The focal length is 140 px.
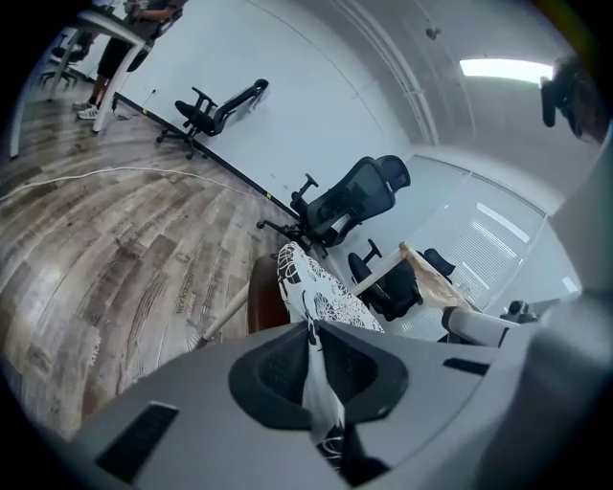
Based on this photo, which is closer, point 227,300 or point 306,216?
point 227,300

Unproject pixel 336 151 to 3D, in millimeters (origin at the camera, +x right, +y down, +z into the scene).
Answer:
(420, -1447, 1923)

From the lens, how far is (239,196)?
4.658 ft

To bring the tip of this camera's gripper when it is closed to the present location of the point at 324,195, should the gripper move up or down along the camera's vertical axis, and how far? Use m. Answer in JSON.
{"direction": "up", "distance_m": 0.427}

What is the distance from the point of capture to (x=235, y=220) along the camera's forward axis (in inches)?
41.59

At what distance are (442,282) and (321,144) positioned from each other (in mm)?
2203

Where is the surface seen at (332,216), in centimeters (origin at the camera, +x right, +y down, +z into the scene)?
(17.9, -22.9, 105.1)

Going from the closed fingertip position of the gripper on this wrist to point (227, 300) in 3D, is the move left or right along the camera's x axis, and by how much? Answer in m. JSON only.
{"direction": "left", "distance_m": 0.370}

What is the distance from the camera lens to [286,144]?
1.73 m

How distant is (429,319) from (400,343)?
5.139ft

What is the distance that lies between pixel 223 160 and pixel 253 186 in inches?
21.97

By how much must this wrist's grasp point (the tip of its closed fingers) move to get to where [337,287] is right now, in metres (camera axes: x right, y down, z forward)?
(0.066, 0.049, 0.248)

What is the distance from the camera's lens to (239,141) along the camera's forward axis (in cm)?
155.7

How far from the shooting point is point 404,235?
1.59m

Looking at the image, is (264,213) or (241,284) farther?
(264,213)

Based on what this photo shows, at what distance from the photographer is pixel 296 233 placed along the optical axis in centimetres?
130.9

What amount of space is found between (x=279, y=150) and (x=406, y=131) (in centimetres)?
227.1

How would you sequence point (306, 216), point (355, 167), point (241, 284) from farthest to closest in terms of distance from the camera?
point (306, 216) → point (355, 167) → point (241, 284)

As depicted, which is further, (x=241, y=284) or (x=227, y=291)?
(x=241, y=284)

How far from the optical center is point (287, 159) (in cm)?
186.1

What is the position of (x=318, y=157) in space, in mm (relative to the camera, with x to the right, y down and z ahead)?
(143, -1334, 1928)

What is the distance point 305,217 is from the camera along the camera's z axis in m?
1.03

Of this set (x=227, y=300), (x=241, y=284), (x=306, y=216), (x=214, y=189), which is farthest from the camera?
(x=214, y=189)

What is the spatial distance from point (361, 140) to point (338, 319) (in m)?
2.53

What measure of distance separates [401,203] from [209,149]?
2756 millimetres

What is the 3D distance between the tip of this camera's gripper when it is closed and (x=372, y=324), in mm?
303

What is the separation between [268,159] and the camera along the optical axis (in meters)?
1.80
